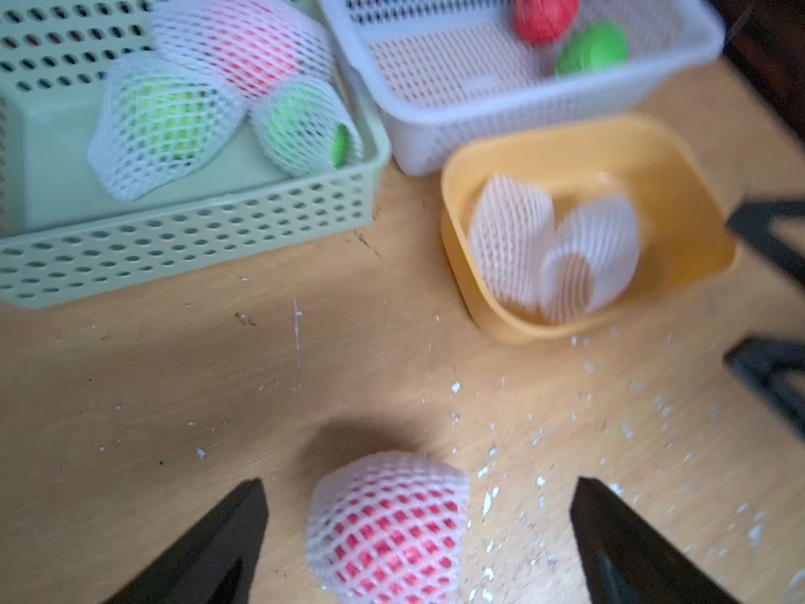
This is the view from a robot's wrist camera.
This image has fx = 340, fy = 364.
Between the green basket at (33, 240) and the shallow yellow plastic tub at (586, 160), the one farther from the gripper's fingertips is the shallow yellow plastic tub.
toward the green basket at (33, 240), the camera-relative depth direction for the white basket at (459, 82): closer
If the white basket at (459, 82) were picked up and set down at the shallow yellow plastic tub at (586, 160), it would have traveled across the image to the right.
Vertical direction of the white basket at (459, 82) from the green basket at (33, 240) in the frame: up
